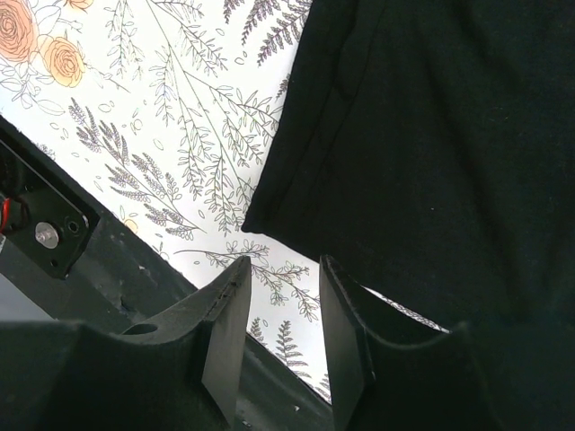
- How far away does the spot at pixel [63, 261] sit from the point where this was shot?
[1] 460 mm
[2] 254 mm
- 2
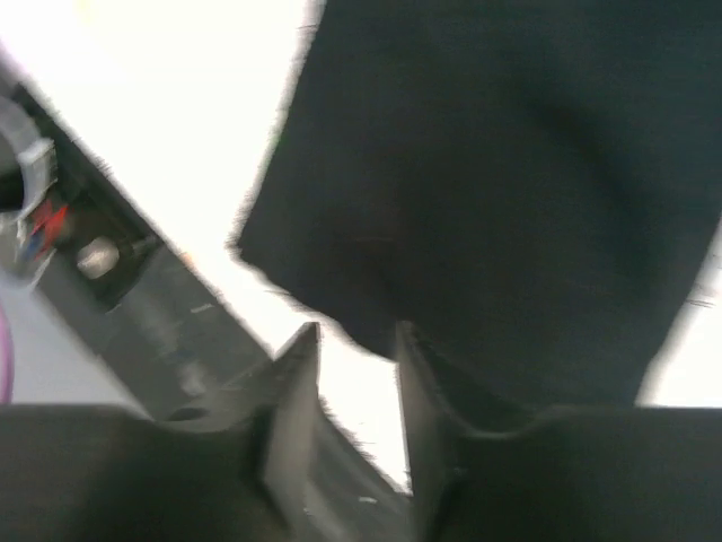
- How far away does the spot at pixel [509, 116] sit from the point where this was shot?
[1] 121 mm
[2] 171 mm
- 2
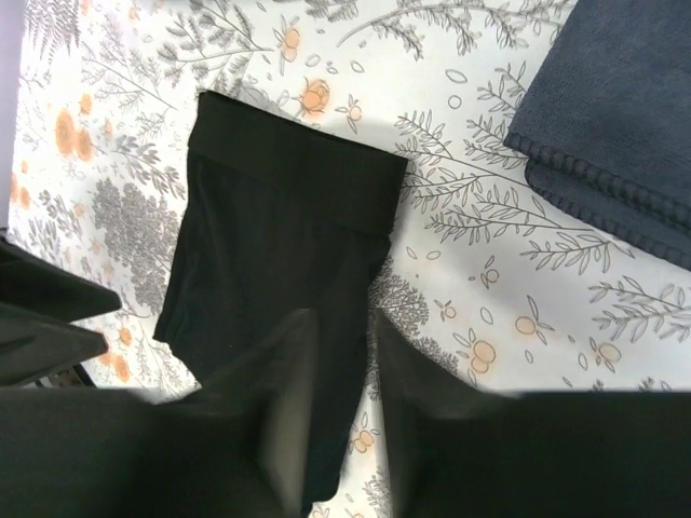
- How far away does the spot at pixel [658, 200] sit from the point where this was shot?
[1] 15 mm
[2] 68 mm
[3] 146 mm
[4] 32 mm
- 3
